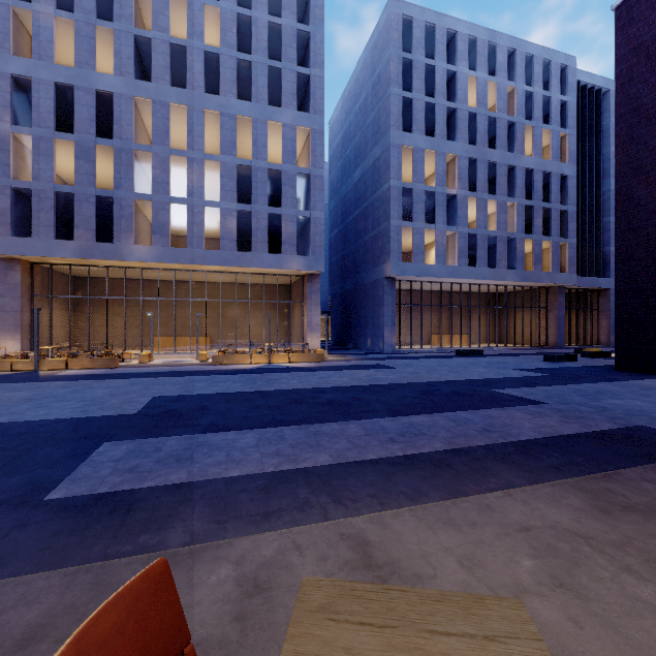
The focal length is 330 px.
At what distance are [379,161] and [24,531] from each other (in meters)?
29.0

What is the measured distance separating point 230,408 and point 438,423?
481 cm

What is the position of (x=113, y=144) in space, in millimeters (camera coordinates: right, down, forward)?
(-12822, -10976, 19776)

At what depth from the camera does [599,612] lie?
70.9 inches

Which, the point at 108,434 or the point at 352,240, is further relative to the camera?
the point at 352,240

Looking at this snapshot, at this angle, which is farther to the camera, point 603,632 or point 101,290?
point 101,290

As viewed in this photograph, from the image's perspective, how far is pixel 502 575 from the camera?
6.77 ft

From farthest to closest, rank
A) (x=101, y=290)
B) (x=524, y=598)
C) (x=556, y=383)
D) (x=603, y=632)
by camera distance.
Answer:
(x=101, y=290) > (x=556, y=383) > (x=524, y=598) > (x=603, y=632)

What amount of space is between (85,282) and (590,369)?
33696mm

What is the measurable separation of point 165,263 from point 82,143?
800 cm

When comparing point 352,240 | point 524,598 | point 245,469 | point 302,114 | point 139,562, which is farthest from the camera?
point 352,240

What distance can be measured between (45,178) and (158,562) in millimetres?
25243

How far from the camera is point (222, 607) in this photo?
1.83 m

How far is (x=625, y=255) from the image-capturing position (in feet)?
49.0

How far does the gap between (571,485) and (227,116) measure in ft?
83.8

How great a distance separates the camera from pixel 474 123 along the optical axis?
28.8 m

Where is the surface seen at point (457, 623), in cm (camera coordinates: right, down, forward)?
(34, 78, 87)

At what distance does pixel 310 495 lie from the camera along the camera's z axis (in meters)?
3.86

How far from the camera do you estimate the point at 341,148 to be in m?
35.7

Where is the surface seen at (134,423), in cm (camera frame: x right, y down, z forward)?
(-398, 196, 682)

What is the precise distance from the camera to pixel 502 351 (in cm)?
2769

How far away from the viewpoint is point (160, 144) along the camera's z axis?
2044 centimetres

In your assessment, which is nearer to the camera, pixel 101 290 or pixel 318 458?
pixel 318 458
